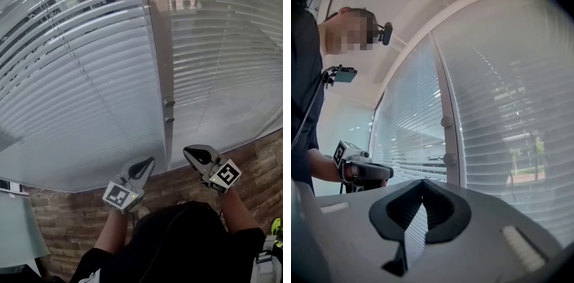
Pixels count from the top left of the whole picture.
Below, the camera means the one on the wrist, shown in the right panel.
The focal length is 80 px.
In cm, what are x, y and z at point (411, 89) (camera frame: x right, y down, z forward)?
(-12.9, -33.9, 47.5)

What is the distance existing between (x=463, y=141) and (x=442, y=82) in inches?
8.89

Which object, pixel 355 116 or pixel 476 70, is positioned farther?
pixel 355 116

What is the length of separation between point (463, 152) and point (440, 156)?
0.269 ft

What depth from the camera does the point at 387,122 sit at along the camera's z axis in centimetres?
67.1

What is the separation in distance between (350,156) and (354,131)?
1.688 meters

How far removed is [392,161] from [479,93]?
54.7 cm

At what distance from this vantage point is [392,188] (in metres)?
0.076

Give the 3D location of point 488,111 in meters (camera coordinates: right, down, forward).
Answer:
(0.133, -0.070, 0.174)

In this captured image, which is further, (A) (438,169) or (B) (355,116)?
(B) (355,116)

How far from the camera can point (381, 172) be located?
129mm

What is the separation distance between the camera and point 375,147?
816 mm

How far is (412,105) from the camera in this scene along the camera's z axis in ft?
1.426

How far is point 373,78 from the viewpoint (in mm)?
1553

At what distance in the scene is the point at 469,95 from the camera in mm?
210

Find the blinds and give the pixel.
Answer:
(514,111)

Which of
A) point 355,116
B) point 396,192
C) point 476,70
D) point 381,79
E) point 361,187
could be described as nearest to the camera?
point 396,192

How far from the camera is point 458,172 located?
0.187 m
